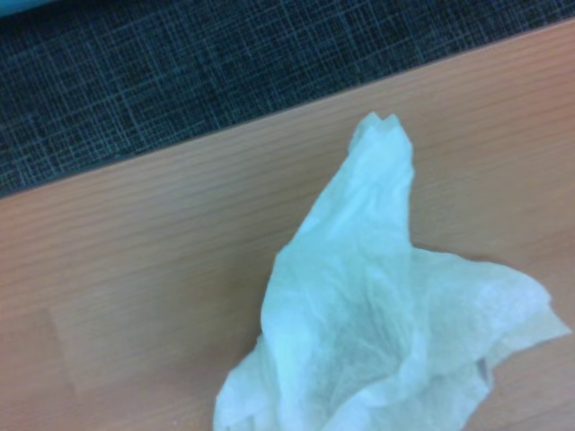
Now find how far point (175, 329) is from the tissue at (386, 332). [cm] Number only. 7.7
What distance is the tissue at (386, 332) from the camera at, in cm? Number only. 18.8
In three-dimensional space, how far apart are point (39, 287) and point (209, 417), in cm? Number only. 7.9
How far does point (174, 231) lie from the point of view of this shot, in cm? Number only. 20.0
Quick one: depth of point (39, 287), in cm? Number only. 19.7
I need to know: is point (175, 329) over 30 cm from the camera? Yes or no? No
